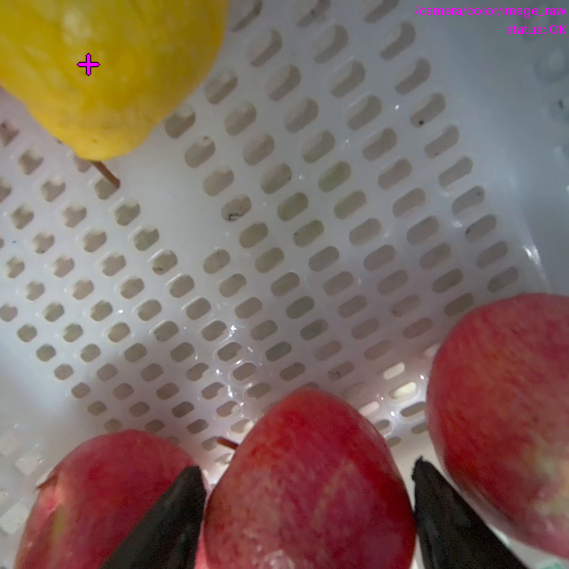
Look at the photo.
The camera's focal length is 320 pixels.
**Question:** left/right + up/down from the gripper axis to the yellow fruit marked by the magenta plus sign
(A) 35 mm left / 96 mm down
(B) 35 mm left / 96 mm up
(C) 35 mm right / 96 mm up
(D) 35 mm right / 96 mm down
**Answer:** (B)

